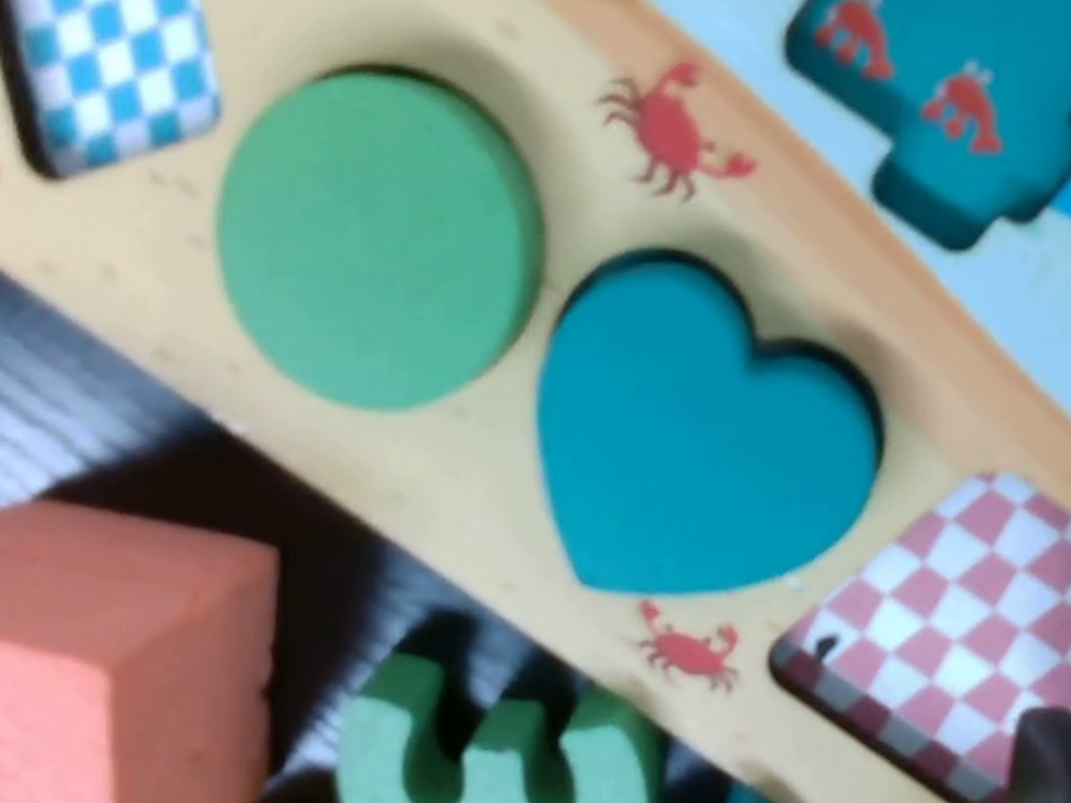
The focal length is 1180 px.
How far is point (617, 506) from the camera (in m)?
0.098
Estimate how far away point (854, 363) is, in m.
0.094
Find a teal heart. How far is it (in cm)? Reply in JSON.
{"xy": [686, 435], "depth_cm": 9.5}
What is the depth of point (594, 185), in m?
0.093
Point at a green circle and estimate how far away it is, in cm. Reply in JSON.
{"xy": [374, 241], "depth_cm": 9.3}
